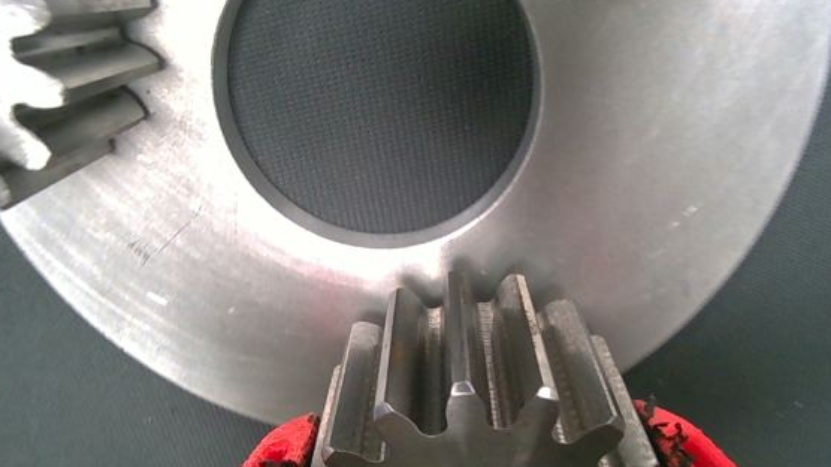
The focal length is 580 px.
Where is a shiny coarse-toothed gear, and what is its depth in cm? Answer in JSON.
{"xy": [484, 463], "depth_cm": 7.4}
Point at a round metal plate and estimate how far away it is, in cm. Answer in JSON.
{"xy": [680, 81], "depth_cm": 8.9}
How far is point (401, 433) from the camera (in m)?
0.07
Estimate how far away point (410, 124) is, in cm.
9.7
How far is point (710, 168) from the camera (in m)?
0.10
